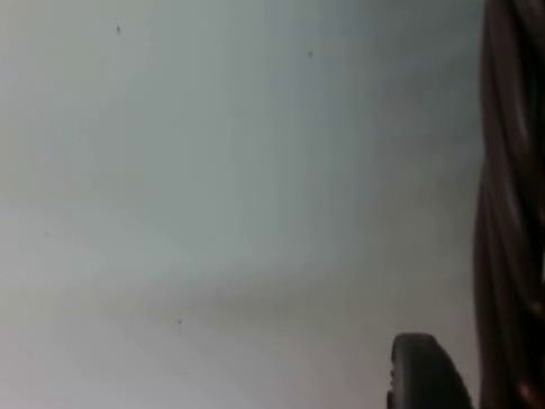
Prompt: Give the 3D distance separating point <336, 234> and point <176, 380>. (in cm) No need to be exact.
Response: 6

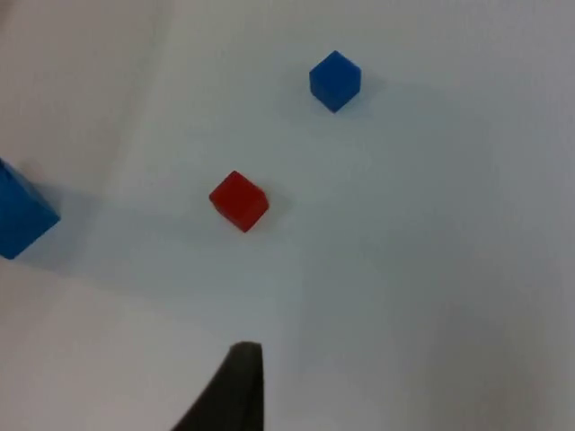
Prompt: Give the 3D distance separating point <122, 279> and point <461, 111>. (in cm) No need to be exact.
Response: 29

